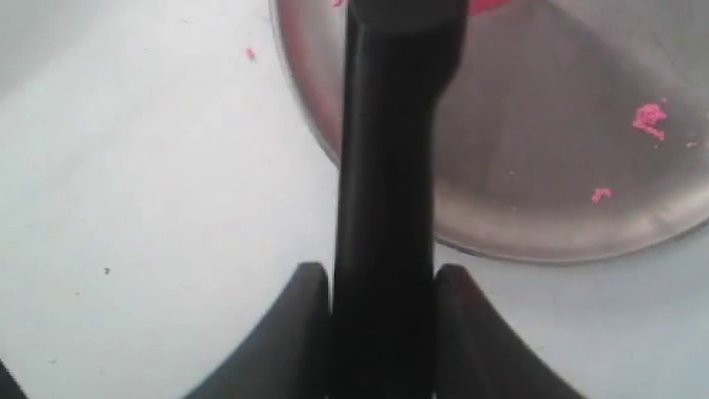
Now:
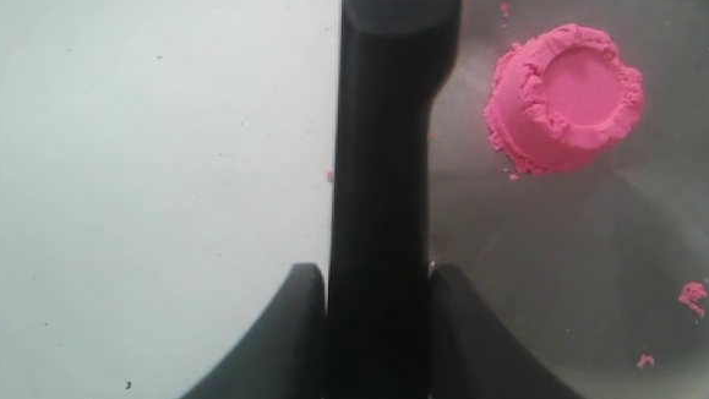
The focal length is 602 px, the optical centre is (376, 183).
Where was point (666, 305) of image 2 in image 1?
[619, 133]
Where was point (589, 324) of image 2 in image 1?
[534, 167]
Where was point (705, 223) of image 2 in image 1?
[658, 37]
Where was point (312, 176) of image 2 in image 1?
[233, 68]
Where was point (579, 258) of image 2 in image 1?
[517, 101]
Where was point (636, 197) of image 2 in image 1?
[575, 24]
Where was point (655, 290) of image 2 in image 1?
[605, 120]
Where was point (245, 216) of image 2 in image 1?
[175, 119]
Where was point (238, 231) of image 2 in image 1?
[171, 136]
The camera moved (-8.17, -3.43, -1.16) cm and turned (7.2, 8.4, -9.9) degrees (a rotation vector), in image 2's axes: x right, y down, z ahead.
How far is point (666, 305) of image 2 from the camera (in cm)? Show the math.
In image 1: (619, 133)
Lens distortion: small
Without the rotation = (619, 133) rotated by (-7.2, -8.4, 9.9) degrees = (520, 242)
Shift in x = 520 - 666 = -146 px
Pixels from centre = 520 - 376 = 144 px
Depth = (focal length * move right - pixels from centre * move ahead) / shift = (602 * (-8.17) - 144 * (-1.16)) / (-146) = (-4918.34 - (-167.04)) / (-146) = -4751.3 / (-146) = 32.5 cm
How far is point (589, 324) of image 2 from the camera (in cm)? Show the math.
In image 1: (534, 167)
Lens distortion: small
Without the rotation = (534, 167) rotated by (-7.2, -8.4, 9.9) degrees = (438, 261)
Shift in x = 438 - 589 = -151 px
Pixels from centre = 438 - 376 = 62 px
Depth = (focal length * move right - pixels from centre * move ahead) / shift = (602 * (-8.17) - 62 * (-1.16)) / (-151) = (-4918.34 - (-71.92)) / (-151) = -4846.42 / (-151) = 32.1 cm
